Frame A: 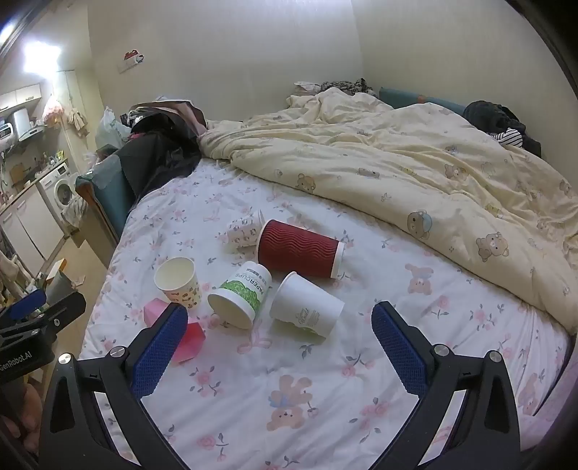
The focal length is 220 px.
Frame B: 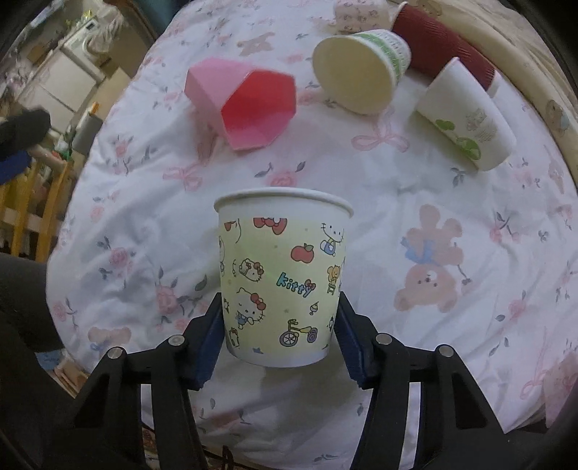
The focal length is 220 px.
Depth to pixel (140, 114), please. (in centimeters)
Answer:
It's roughly 19.5 centimeters from the lens.
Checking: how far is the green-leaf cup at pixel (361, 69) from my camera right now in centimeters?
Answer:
I'd estimate 11.4 centimeters.
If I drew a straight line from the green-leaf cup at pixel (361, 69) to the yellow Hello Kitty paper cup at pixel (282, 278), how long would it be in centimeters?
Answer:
roughly 15.0 centimeters
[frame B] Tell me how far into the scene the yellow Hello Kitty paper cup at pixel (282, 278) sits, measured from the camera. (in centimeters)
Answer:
About 8.1 centimeters.
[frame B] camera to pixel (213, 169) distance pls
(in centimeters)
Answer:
Maybe 16.4 centimeters.
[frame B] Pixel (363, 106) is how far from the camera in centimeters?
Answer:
14.4 centimeters, roughly.
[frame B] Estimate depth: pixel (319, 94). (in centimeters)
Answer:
Somewhere near 16.5 centimeters.
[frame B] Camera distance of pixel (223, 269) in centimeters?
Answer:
Pixel (223, 269) sits about 9.4 centimeters away.
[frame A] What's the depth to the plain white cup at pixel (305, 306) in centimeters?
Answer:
I'd estimate 25.4 centimeters.
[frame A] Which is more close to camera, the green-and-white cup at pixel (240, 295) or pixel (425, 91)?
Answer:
It's the green-and-white cup at pixel (240, 295).
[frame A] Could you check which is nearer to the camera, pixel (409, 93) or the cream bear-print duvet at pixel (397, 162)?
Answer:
It looks like the cream bear-print duvet at pixel (397, 162) is nearer.
